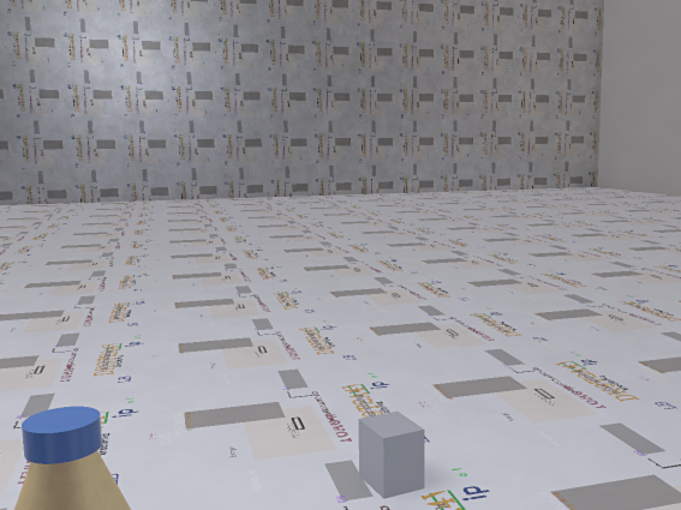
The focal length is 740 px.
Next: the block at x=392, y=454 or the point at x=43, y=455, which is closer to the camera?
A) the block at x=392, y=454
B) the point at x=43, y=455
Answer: B
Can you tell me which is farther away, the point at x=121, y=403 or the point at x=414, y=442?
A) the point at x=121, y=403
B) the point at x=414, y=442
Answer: A
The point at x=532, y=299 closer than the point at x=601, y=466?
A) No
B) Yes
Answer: A
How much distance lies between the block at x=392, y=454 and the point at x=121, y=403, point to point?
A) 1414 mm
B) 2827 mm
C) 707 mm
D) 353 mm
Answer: D
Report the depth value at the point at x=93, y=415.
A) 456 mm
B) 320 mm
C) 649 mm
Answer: B
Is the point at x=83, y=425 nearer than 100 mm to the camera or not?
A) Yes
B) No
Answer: B
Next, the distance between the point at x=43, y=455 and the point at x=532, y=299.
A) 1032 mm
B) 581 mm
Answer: A
